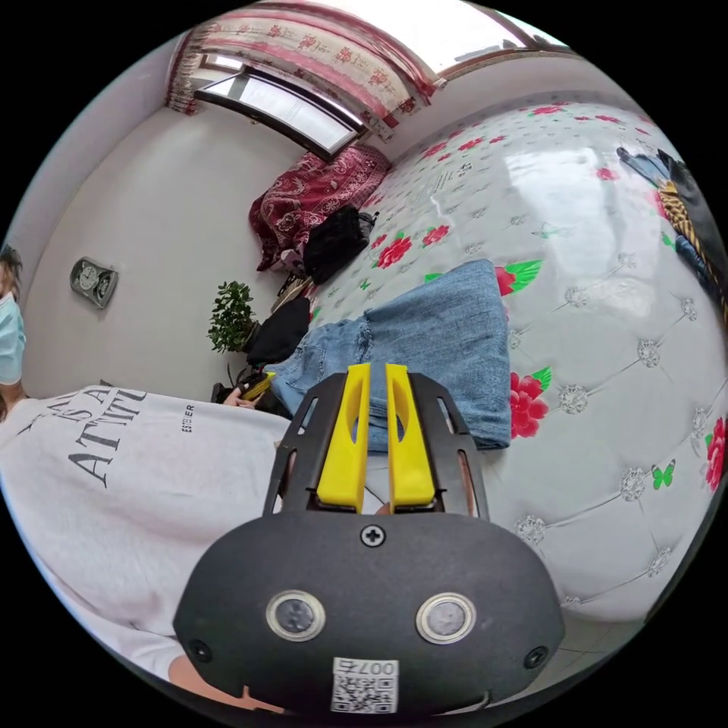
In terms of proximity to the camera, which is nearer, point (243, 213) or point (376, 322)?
point (376, 322)

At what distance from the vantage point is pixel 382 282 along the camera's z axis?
591mm

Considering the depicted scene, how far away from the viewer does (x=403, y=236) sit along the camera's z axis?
628 mm

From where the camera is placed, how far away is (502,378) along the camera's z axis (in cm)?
21.6

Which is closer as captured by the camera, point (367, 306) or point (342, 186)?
point (367, 306)

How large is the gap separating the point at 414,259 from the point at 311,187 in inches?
52.49

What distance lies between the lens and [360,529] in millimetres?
45

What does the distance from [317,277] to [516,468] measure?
107.7cm

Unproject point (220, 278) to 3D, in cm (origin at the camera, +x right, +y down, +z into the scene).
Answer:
(-113.0, -73.2, 134.0)

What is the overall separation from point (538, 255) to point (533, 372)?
0.215m

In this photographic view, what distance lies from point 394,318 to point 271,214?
4.758 ft

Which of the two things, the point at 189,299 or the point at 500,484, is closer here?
the point at 500,484

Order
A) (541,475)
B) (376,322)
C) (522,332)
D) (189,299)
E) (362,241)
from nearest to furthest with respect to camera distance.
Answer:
(541,475) → (522,332) → (376,322) → (362,241) → (189,299)

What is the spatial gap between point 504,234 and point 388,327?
31.8cm

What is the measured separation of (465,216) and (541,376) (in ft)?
1.529

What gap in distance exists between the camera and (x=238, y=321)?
114.0 centimetres

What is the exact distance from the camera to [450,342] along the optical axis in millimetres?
302

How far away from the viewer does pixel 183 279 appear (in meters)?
1.172

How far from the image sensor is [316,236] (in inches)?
35.00

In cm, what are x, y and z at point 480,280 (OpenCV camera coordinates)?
(18.2, -14.5, 28.7)

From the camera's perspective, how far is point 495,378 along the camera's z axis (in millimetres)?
218

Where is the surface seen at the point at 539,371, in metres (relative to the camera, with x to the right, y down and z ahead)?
(0.220, -0.002, 0.215)

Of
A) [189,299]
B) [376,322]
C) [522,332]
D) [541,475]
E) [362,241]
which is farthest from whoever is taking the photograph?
[189,299]
